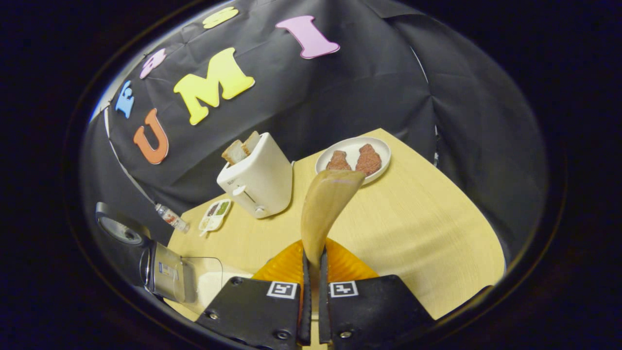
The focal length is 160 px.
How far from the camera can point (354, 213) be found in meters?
0.280

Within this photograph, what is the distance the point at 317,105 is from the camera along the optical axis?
546 mm

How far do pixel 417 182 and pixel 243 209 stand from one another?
1.553 ft

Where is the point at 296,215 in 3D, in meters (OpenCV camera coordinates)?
(-0.033, 0.093, 0.339)

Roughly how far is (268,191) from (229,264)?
0.235 metres

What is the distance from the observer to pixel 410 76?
443mm

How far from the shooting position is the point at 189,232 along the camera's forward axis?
485 mm

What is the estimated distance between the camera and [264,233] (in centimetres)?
33.4

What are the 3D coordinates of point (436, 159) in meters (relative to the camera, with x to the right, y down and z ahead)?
(0.761, -0.132, 0.722)

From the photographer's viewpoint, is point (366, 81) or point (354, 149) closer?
point (354, 149)

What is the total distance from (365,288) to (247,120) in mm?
648

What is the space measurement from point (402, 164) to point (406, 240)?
0.665 ft

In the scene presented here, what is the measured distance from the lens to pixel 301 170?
477mm

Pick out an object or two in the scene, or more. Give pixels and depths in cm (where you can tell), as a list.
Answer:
- small bottle (173,218)
- white toaster (257,180): 30.6 cm
- divided seasoning dish (213,216): 46.9 cm
- table (427,228): 18.6 cm
- cooker (163,271)
- plate (381,148): 36.7 cm

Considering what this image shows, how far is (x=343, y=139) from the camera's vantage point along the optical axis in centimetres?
63.3

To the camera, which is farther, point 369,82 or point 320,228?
point 369,82

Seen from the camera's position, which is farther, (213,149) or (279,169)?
(213,149)

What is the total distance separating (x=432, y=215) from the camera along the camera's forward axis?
0.197m
